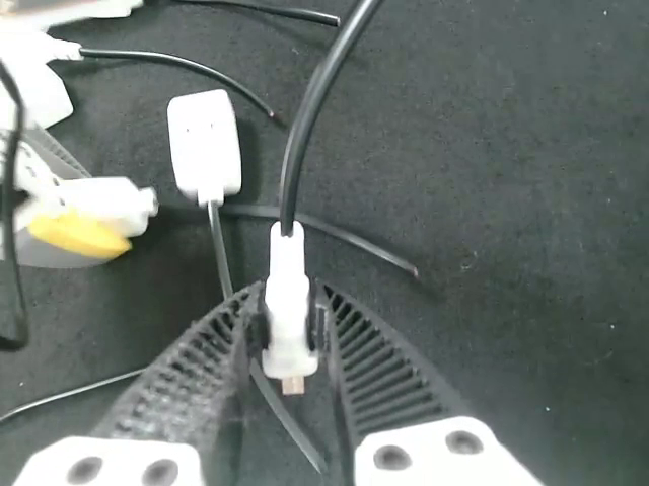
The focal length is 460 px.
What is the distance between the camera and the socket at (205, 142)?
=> Roughly 21.6 centimeters
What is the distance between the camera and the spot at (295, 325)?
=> Roughly 12.4 centimeters
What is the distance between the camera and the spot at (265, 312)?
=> Roughly 12.2 centimeters
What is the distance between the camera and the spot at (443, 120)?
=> Roughly 22.0 centimeters
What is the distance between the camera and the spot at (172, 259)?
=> Roughly 22.0 centimeters
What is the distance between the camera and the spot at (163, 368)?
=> Roughly 9.4 centimeters
